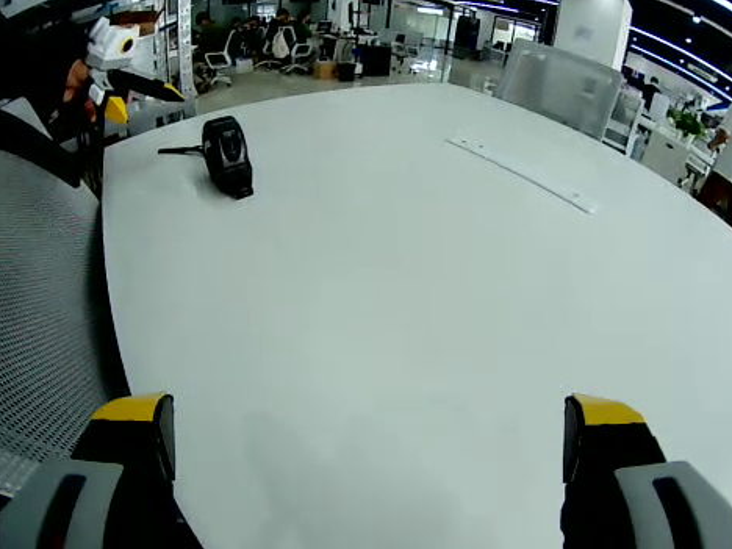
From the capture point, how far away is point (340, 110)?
0.682 m

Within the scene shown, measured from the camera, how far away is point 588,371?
22.9 cm

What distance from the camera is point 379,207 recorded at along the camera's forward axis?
1.260ft

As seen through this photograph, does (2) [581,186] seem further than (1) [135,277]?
Yes

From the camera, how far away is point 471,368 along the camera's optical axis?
23.2 cm

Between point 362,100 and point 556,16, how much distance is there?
5.705 m

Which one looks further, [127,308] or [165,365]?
[127,308]

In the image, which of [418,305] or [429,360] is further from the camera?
[418,305]

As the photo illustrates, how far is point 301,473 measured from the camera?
6.66 inches

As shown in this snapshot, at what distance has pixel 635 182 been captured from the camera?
59.8 centimetres

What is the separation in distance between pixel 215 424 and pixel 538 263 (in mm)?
338

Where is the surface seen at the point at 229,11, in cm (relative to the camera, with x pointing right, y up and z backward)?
(-275.0, 518.8, -465.9)

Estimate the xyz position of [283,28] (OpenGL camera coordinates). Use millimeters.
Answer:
(-1350, 4003, -4237)

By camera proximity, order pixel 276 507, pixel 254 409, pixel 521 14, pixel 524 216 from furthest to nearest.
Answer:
1. pixel 521 14
2. pixel 524 216
3. pixel 254 409
4. pixel 276 507

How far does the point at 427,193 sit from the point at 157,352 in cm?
36.0

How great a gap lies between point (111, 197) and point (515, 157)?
69.5cm

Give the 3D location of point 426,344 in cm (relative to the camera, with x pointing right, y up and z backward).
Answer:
(4.6, -5.4, -24.7)

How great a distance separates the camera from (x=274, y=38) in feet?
14.104

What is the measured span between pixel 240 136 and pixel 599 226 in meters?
0.519

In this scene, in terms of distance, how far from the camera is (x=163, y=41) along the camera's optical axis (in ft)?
3.667

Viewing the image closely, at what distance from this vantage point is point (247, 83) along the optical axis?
4032mm

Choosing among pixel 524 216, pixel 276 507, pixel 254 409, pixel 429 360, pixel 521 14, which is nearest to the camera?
pixel 276 507

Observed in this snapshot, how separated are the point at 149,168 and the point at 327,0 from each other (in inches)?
269.34
